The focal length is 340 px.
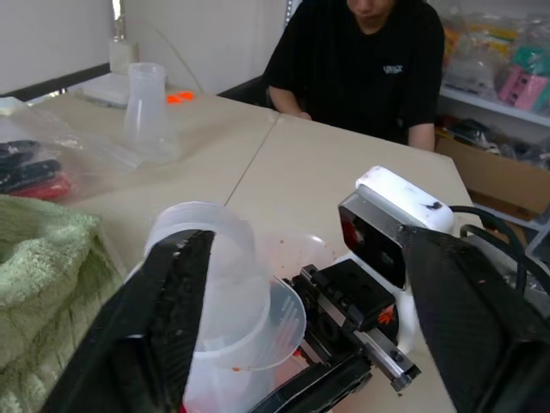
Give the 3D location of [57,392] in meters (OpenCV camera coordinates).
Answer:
(-0.035, 0.030, 0.054)

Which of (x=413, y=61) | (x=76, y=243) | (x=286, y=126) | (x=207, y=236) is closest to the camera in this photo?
(x=207, y=236)

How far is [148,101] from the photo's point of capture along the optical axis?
0.472 m

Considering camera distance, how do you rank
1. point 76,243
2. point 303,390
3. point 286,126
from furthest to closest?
point 286,126 → point 76,243 → point 303,390

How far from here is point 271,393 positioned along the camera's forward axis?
0.148 m

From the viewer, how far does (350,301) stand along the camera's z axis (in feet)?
0.548

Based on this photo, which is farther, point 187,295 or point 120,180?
point 120,180

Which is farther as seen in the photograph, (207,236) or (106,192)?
(106,192)

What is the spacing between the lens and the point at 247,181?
519mm

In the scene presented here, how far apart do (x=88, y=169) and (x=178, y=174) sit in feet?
0.391

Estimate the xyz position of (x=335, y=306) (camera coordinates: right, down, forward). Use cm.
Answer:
(3.0, 4.9, 16.9)

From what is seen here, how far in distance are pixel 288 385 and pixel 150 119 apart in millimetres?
437

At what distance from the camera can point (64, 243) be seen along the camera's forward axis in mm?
290

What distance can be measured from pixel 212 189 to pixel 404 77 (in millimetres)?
770

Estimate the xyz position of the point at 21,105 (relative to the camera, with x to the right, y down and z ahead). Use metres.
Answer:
(-0.356, -0.144, 0.469)

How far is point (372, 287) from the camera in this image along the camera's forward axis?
0.579ft

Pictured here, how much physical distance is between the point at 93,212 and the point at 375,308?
0.352 metres

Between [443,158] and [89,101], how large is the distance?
2.423ft

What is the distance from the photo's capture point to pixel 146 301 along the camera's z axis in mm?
63

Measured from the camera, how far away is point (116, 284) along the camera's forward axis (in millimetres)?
304

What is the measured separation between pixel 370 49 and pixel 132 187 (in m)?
0.795

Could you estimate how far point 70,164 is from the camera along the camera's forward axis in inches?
16.25
